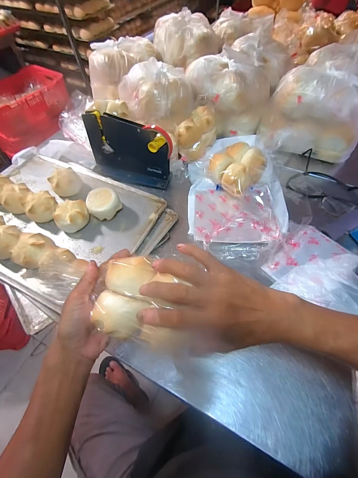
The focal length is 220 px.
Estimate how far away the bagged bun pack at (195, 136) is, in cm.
62.2
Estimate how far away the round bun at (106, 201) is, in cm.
53.3
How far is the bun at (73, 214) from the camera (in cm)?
52.1
